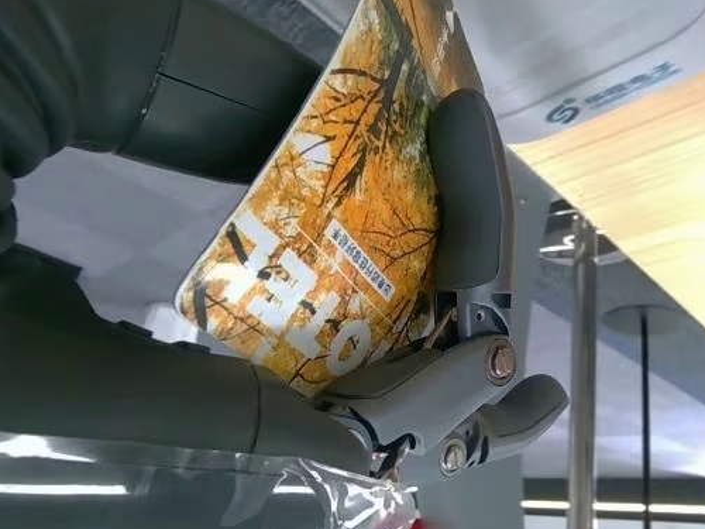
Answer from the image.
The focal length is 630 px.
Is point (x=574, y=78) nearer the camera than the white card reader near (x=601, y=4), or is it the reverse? white card reader near (x=601, y=4)
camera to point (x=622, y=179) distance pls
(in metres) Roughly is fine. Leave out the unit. 0.23
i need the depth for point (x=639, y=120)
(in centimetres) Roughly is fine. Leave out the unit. 20
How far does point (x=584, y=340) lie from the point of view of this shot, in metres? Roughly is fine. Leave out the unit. 1.50
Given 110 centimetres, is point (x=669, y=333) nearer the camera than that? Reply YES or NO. NO
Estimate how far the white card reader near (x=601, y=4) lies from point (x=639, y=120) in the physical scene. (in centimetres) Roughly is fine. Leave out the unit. 8
